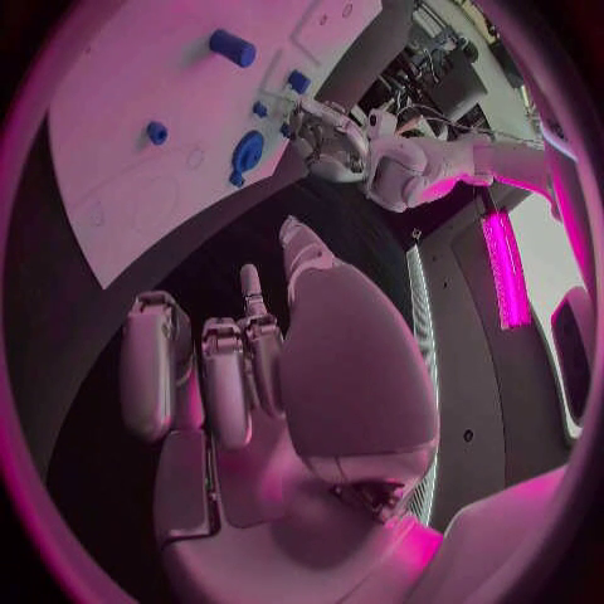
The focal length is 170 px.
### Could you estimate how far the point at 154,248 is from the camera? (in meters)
~0.187 m

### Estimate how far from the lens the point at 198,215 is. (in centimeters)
~24.6 cm

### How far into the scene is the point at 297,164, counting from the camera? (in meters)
~0.482 m

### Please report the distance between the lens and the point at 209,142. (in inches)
~5.9 in

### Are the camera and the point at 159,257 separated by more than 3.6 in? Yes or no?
yes

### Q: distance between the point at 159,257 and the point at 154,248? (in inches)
~1.0 in

